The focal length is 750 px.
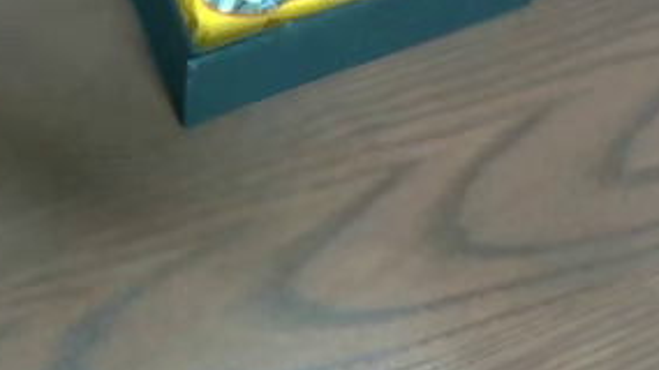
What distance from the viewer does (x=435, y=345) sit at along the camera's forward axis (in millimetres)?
381

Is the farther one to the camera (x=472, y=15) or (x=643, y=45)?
(x=643, y=45)

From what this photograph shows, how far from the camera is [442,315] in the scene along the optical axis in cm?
38.6

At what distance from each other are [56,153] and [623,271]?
11.63 inches

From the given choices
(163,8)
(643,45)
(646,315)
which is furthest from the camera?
(643,45)

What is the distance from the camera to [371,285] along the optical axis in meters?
0.383

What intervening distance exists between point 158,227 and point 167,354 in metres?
0.064

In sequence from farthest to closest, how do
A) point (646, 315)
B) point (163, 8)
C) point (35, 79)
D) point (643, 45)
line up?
point (643, 45) > point (646, 315) > point (35, 79) > point (163, 8)

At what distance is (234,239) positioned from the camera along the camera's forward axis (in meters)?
0.375

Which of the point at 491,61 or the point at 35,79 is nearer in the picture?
the point at 35,79

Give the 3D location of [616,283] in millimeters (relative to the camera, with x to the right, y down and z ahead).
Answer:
(142, 51, 409)

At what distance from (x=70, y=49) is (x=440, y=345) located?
9.57 inches

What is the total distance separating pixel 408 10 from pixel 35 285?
22.1 cm

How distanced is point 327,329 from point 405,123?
0.383 ft

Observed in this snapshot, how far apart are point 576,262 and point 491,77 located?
107 mm

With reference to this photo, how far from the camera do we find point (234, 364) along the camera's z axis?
0.358 meters

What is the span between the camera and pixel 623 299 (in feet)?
1.336

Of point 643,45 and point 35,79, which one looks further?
point 643,45

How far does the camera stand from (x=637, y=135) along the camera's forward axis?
43.5 cm

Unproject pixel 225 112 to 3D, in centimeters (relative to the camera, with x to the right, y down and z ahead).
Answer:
(-5.5, -3.7, 38.9)

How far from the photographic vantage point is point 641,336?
0.403 m

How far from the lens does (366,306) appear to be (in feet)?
1.244

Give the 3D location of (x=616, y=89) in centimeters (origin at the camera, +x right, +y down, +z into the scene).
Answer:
(14.9, -4.9, 44.1)
